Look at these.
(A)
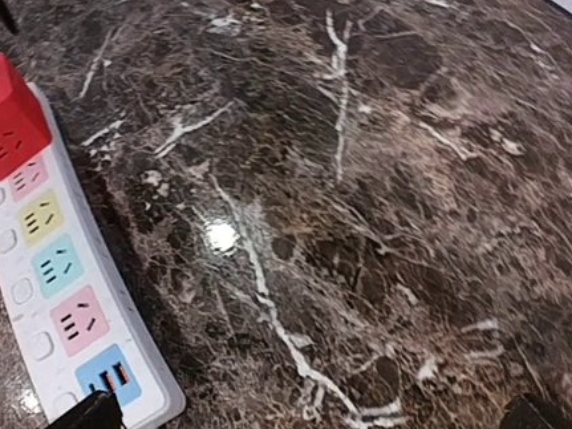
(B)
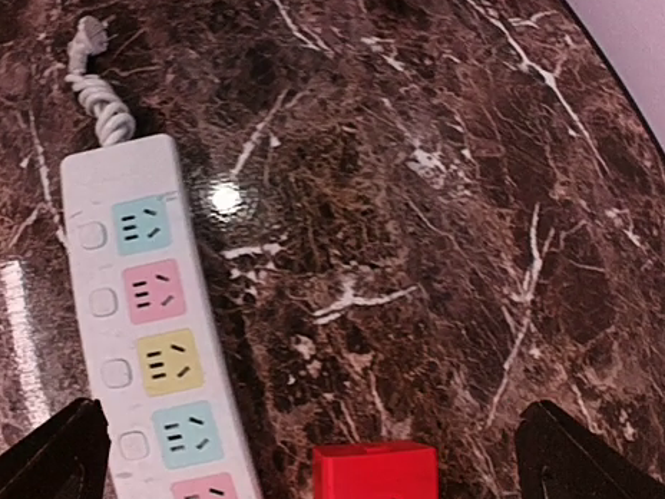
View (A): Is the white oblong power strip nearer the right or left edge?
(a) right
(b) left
(b)
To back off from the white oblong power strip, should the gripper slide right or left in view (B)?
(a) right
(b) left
(a)
